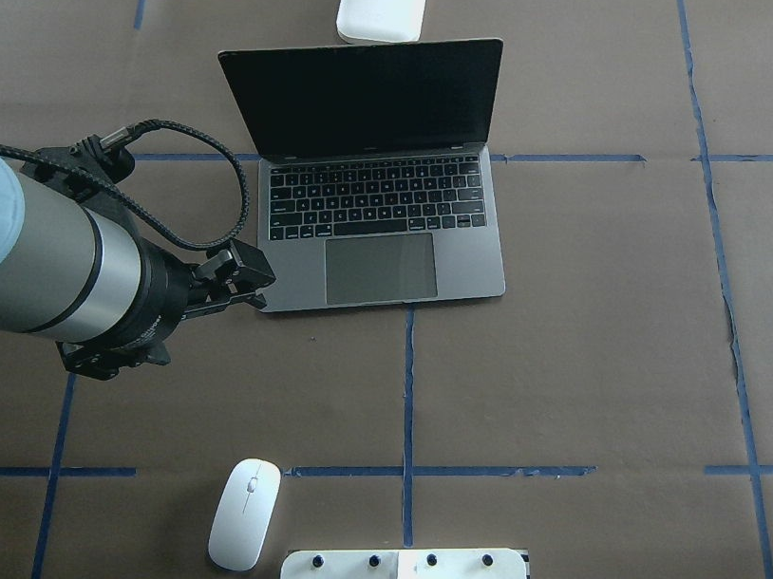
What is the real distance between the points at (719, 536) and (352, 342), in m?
0.468
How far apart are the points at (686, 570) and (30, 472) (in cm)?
73.8
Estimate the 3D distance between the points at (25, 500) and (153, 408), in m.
0.161
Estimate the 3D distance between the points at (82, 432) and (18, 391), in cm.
9.7
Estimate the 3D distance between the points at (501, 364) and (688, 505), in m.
0.257
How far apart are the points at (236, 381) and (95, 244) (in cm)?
47.9
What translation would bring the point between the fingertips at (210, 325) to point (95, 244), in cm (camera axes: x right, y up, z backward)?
0.9, 7.0, 21.1
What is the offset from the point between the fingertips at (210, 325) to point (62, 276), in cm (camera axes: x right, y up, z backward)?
0.5, 5.5, 23.5
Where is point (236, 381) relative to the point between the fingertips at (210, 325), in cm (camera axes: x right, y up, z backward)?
-4.4, -9.8, -23.4
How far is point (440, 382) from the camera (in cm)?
79.1
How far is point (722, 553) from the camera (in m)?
0.730
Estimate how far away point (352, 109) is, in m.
0.929
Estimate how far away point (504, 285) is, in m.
0.828
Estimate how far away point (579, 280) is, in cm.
83.8
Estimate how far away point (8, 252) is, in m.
0.286
